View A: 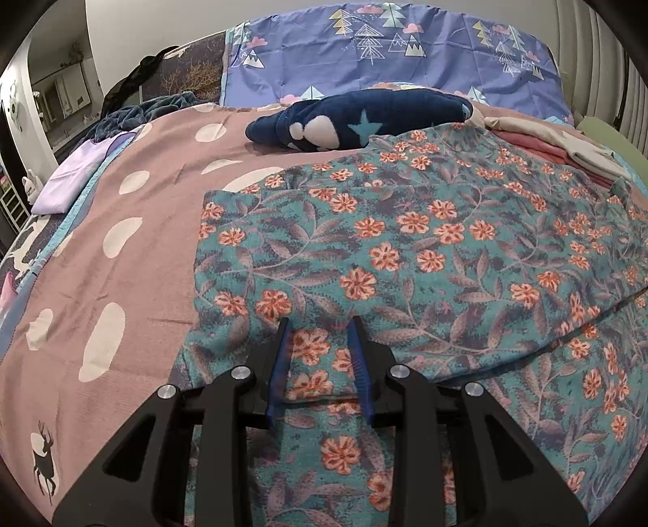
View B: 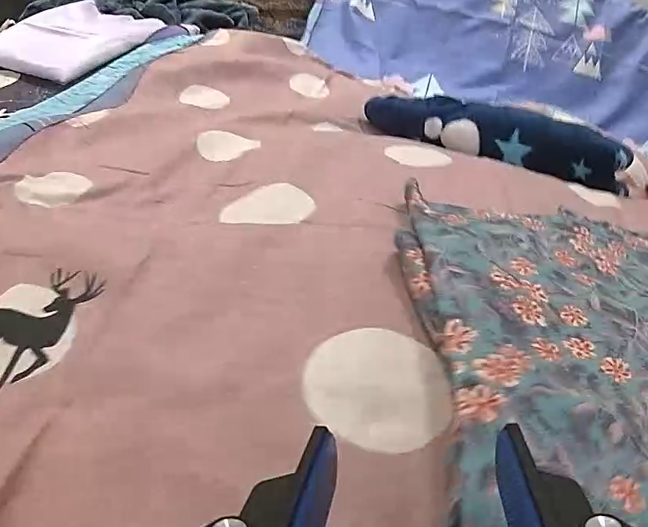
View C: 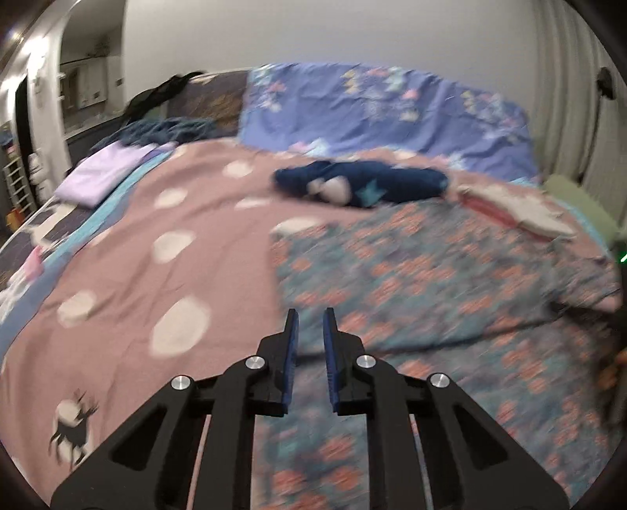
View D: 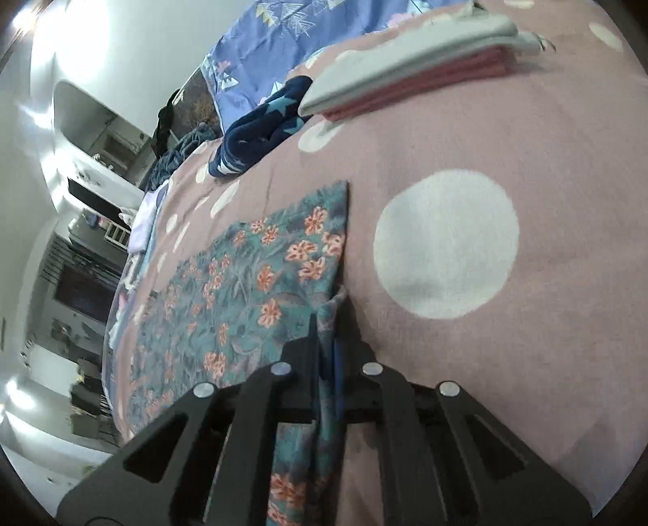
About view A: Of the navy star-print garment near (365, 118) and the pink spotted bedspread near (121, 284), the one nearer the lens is the pink spotted bedspread.
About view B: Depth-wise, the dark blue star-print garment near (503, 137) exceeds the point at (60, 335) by 0.363m.
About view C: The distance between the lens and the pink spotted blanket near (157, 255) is 0.312m.
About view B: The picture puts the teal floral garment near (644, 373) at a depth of 0.209m.
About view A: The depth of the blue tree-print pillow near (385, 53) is 0.628m.
